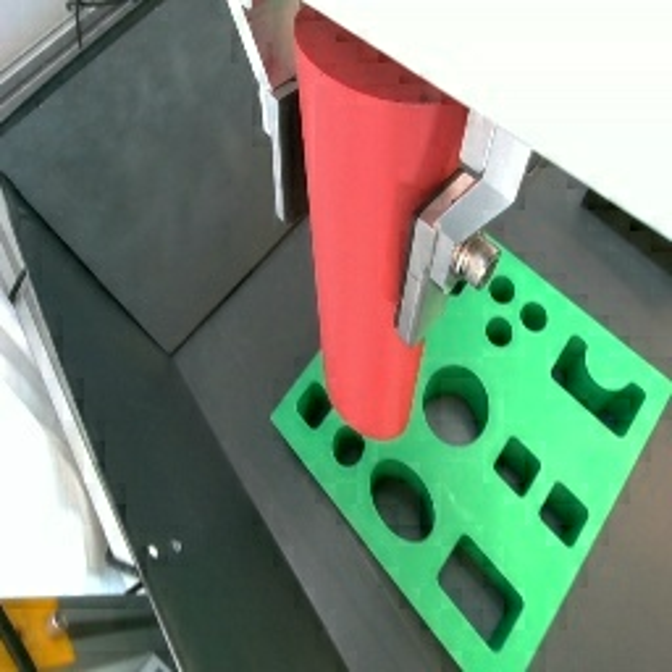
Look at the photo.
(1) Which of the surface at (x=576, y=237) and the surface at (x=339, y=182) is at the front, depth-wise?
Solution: surface at (x=339, y=182)
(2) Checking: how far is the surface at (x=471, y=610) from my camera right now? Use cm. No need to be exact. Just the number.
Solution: 33
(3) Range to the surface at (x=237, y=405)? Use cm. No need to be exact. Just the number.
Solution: 42
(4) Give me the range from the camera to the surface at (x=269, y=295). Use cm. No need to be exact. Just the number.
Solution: 45
